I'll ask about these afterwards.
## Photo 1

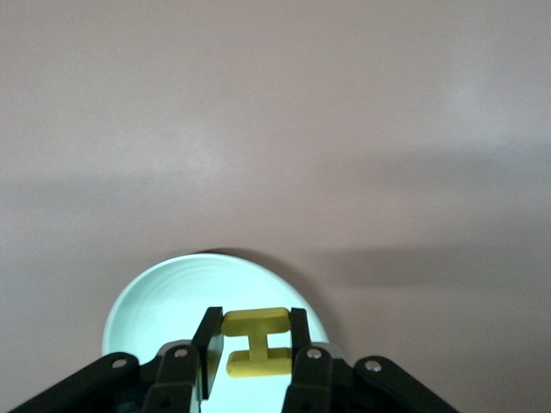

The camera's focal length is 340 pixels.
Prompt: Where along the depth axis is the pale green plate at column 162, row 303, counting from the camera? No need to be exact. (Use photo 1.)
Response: It's about 12 inches away.

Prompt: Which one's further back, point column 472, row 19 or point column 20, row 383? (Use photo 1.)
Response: Looks like point column 20, row 383.

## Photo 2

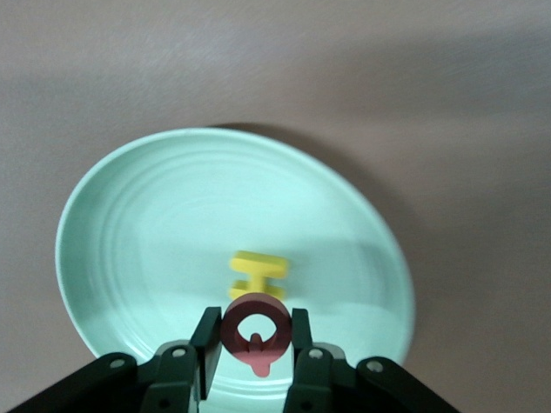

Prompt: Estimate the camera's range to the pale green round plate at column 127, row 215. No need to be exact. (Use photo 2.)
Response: 8 inches.

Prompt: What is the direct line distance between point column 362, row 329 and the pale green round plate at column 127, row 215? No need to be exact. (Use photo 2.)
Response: Estimated: 6 inches.

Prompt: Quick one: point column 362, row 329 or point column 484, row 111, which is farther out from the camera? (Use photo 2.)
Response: Point column 362, row 329 is further away.

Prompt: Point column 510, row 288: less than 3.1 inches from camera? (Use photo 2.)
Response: No

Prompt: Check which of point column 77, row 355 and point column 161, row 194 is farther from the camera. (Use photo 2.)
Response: Point column 77, row 355 is the more distant one.

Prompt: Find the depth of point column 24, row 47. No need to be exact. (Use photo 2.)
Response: Close to 7 inches.

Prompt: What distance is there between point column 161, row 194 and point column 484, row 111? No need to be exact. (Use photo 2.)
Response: I'd say 7 inches.

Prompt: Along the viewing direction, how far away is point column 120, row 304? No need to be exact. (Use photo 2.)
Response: Around 9 inches.

